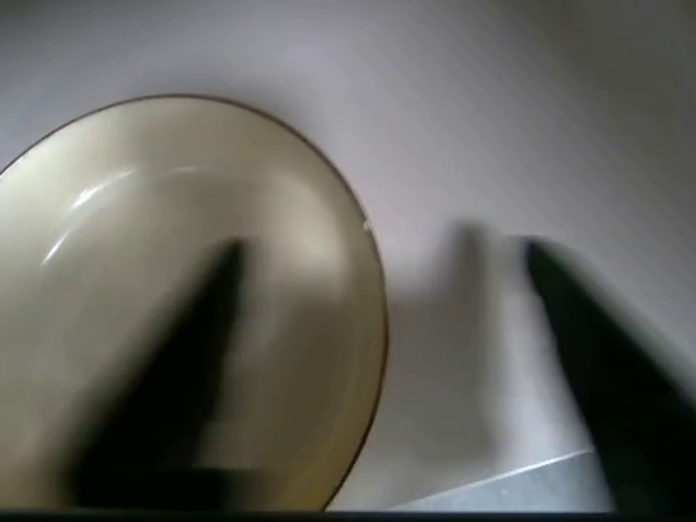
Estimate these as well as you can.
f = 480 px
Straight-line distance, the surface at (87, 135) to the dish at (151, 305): 6.0 centimeters.
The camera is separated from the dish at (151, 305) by 15.8 centimeters.
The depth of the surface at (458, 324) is 15.4 centimeters.
